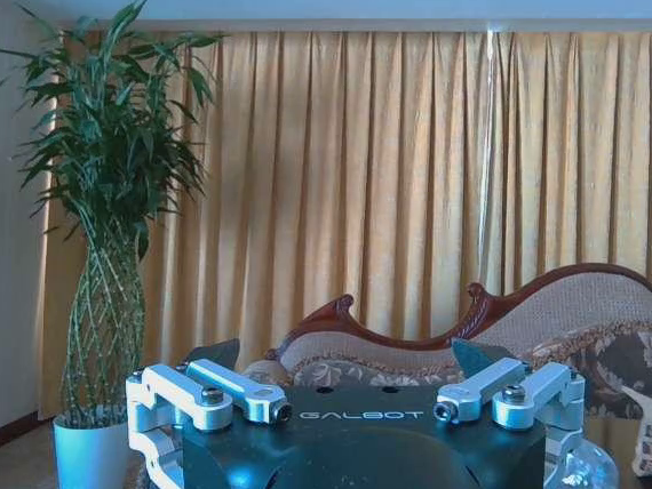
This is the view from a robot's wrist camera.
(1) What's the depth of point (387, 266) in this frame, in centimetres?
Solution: 247.7
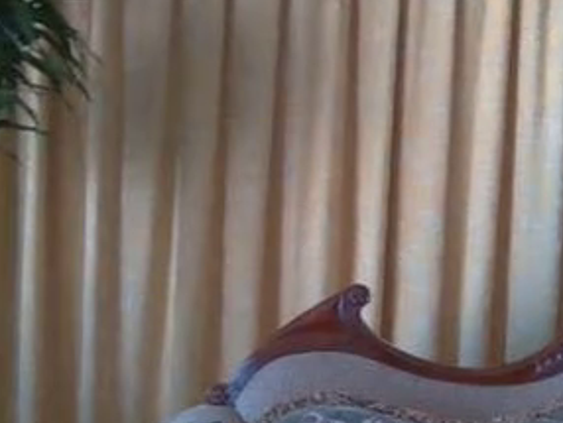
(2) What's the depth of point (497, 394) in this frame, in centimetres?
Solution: 171.4
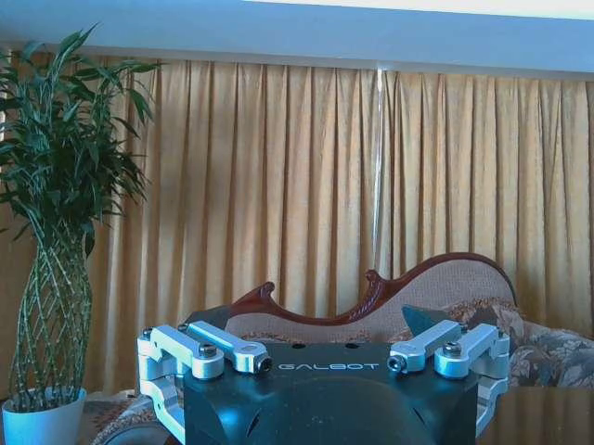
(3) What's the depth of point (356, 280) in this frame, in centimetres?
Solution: 247.6
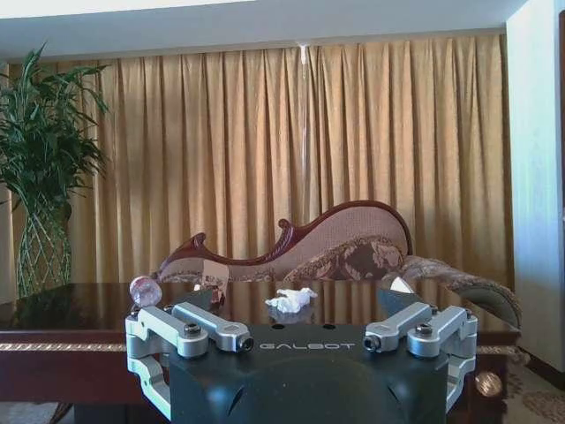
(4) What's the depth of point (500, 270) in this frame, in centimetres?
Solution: 266.8
